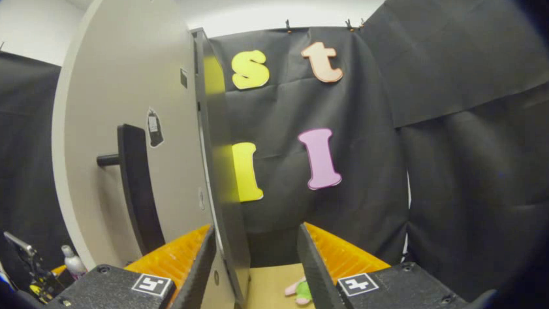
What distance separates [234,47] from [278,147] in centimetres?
68.3

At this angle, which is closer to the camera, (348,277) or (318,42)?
(348,277)

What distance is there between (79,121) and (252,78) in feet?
3.180

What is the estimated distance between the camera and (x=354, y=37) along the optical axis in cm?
91.1

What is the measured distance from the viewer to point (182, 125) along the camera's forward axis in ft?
1.095

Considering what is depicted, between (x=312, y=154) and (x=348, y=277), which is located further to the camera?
(x=312, y=154)

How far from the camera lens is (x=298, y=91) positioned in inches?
37.35

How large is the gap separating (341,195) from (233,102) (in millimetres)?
704

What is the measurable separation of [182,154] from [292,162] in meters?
0.643

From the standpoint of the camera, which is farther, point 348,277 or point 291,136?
point 291,136

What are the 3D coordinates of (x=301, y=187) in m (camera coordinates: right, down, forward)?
(0.121, 0.165, 0.899)

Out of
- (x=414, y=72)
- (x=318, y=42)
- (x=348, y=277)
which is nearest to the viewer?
(x=348, y=277)

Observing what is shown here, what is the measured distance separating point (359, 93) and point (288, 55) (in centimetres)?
42.9

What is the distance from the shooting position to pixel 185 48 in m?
0.374

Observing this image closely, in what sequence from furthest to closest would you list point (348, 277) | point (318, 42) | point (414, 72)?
1. point (318, 42)
2. point (414, 72)
3. point (348, 277)

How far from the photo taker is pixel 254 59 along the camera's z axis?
99.3cm

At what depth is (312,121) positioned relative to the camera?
0.925 meters

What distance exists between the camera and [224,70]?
3.277 feet

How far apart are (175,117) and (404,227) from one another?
1090 millimetres

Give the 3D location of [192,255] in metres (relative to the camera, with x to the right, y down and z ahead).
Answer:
(-0.045, 0.067, 0.101)

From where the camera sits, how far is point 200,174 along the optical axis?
387 millimetres

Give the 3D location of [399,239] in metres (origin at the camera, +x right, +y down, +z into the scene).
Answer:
(0.644, 0.490, 0.846)

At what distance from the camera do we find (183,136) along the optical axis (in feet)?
1.083
